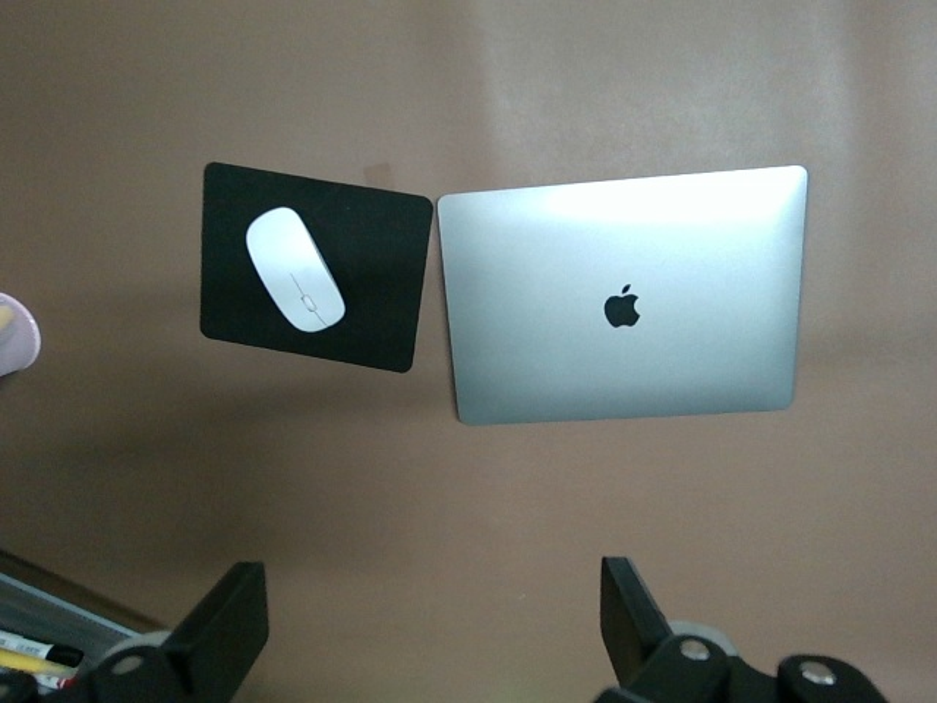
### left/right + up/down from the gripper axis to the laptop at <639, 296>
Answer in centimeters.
right by 15.4 centimeters, up by 8.6 centimeters

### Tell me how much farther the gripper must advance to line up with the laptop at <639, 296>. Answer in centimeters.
approx. 33.8 centimeters

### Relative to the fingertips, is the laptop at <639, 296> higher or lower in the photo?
higher

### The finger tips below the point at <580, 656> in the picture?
no

